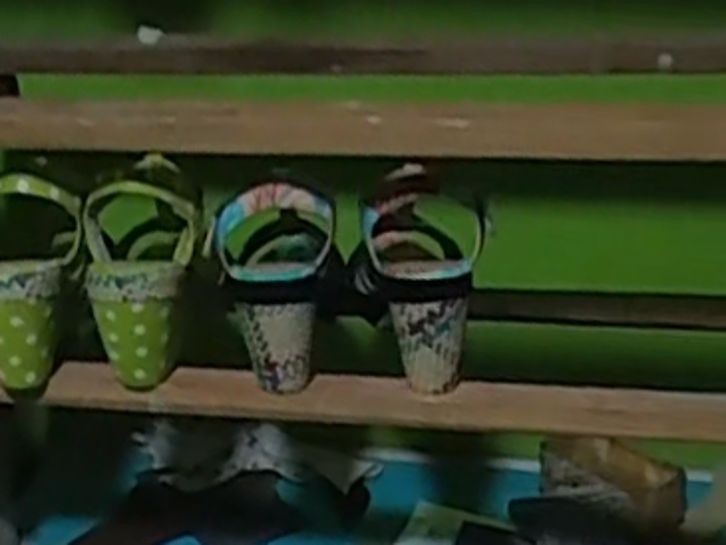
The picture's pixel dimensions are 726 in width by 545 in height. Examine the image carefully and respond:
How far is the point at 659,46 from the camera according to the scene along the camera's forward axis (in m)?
0.829

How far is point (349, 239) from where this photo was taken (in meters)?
0.884

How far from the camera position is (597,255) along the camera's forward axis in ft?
3.698

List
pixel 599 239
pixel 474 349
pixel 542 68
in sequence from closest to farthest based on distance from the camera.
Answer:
pixel 542 68
pixel 474 349
pixel 599 239

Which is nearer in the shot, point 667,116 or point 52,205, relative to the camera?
point 667,116

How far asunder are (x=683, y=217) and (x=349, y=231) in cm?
32.4

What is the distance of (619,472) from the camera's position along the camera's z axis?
42.29 inches

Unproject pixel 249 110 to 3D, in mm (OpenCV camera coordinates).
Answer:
(-70, -100, 714)

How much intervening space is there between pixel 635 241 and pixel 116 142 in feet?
1.801

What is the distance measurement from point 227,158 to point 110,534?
44.6cm

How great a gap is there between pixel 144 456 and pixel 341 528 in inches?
9.34

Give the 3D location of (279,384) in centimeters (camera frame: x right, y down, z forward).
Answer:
(-5.7, 7.6, 77.9)

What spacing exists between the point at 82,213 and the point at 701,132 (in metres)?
0.408

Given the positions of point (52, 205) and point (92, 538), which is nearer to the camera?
point (52, 205)

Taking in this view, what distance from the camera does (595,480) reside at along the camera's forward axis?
3.491ft

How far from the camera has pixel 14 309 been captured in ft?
2.470

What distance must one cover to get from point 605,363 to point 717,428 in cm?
24.1

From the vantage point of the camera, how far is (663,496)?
1.039 meters

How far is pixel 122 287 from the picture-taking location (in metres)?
0.748

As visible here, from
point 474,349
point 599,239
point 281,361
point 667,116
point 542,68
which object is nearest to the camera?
point 667,116

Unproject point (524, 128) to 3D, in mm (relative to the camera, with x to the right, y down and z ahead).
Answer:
(94, -84, 685)

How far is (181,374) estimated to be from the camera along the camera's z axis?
2.640ft

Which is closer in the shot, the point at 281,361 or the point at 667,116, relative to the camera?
the point at 667,116
